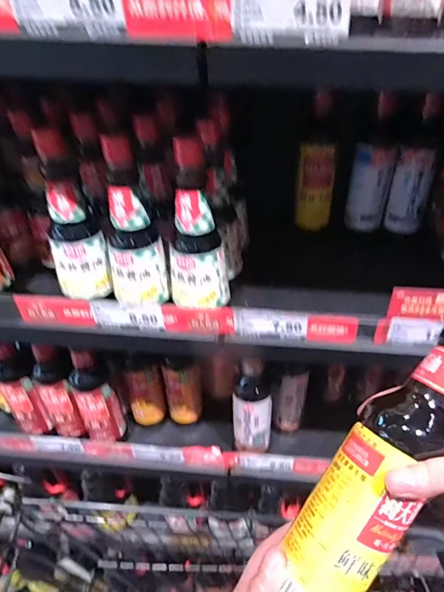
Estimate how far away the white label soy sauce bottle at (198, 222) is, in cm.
49.1
